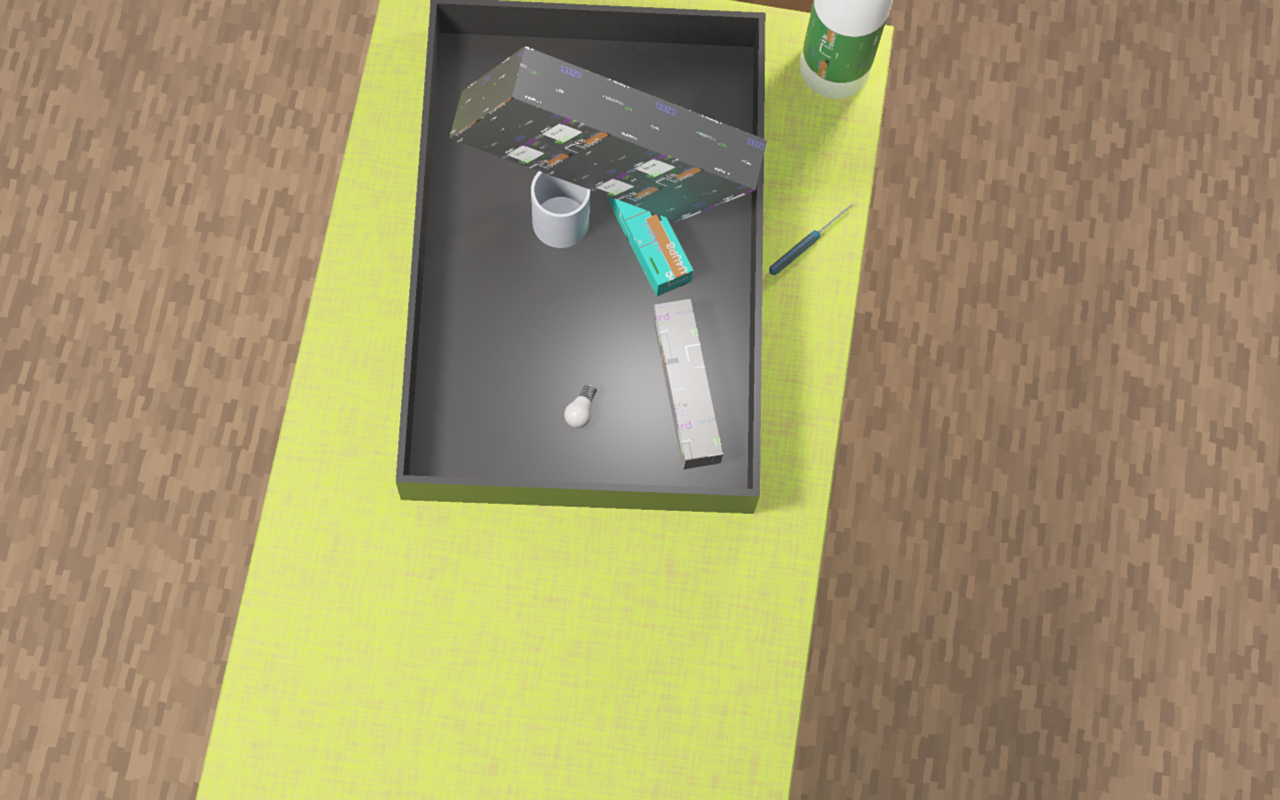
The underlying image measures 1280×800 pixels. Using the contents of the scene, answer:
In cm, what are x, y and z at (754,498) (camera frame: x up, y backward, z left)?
(-10.9, -220.2, -12.6)

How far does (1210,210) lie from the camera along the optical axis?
3.121 metres

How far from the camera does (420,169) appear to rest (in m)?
2.302

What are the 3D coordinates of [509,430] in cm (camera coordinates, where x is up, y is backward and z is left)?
(-3.5, -228.2, 14.9)

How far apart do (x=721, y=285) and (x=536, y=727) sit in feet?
1.840

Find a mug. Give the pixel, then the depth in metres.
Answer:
(559, 211), 2.366 metres

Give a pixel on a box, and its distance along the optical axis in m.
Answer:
[687, 384], 2.266 m

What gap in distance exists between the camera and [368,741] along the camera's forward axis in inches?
85.34

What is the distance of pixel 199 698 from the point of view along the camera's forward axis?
9.267 feet

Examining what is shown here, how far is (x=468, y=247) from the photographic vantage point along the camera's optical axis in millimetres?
2351

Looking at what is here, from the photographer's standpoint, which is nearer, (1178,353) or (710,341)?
(710,341)

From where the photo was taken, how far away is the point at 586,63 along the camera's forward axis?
95.79 inches

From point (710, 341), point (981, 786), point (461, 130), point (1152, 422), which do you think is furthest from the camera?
point (1152, 422)

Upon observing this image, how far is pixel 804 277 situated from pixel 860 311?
2.308ft

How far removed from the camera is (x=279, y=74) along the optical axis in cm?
313.8

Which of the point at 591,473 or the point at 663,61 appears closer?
the point at 591,473

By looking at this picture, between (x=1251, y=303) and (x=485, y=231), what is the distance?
52.51 inches

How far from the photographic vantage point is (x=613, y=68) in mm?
2432

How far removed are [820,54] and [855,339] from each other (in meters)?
0.758
